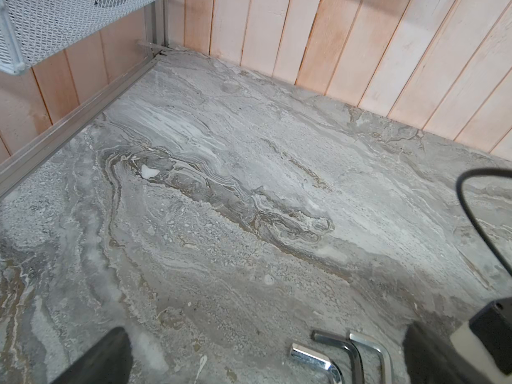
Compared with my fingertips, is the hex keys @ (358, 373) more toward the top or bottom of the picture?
bottom

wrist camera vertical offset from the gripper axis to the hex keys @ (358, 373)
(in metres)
down 0.156

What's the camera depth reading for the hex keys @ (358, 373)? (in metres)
0.238

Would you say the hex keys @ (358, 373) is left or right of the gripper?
right

